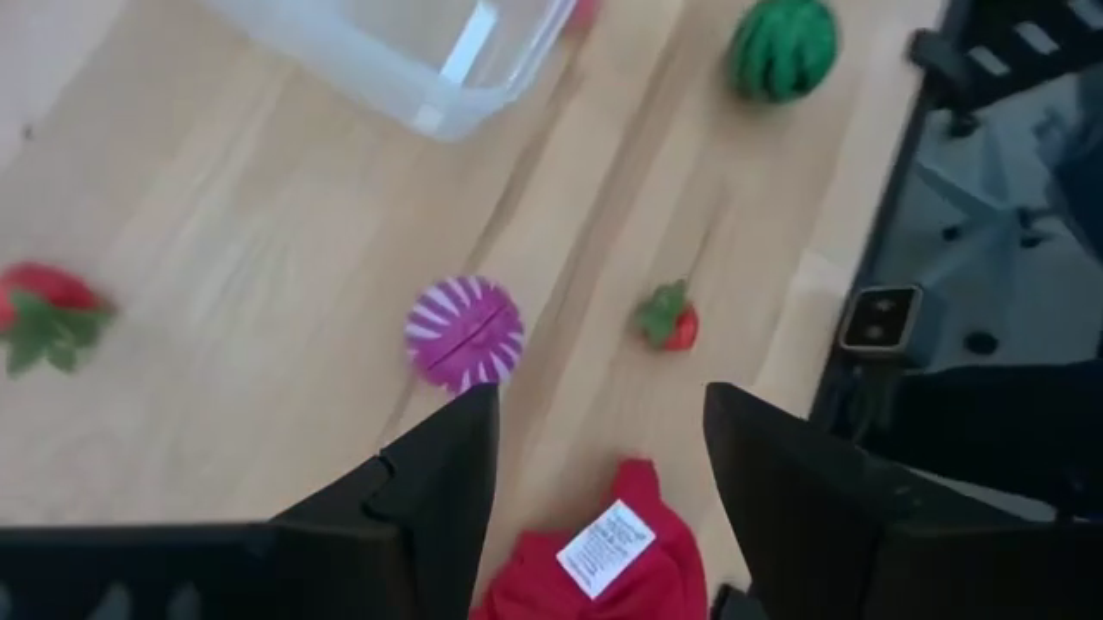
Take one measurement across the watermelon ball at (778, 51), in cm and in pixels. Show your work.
True size ≈ 5.9 cm
Endpoints: (728, 51), (836, 51)
Size in pixels = 836 - 728 = 108 px
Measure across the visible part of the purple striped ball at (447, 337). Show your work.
True size ≈ 5.4 cm
Endpoints: (408, 349), (519, 317)
Size in pixels = sqrt((519 - 408)^2 + (349 - 317)^2) = 116 px
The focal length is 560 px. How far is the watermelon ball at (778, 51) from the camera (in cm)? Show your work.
Depth = focal length * true size / size in pixels = 560 * 5.9 / 108 = 30.6 cm
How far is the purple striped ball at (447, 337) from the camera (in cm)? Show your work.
Depth = focal length * true size / size in pixels = 560 * 5.4 / 116 = 26.1 cm
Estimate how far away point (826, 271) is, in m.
0.366
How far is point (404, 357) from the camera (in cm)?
27.6
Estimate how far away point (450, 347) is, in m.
0.251
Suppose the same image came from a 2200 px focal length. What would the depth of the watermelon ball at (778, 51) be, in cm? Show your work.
Depth = focal length * true size / size in pixels = 2200 * 5.9 / 108 = 120.2 cm
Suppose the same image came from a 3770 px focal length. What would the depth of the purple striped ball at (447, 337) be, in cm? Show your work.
Depth = focal length * true size / size in pixels = 3770 * 5.4 / 116 = 175.5 cm
